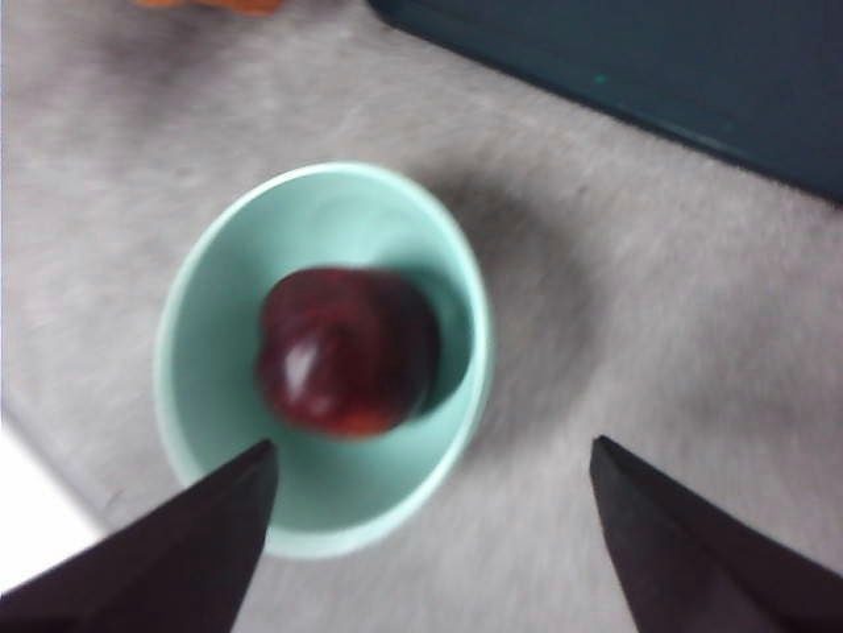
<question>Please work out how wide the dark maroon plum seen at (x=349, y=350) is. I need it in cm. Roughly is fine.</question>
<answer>~6 cm.</answer>
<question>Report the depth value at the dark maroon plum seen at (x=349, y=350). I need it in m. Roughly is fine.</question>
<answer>~0.18 m.</answer>
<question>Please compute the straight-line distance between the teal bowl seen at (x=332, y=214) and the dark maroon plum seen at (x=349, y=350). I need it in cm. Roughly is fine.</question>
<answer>~6 cm.</answer>
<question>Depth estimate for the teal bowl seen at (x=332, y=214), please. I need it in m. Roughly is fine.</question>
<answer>~0.22 m.</answer>
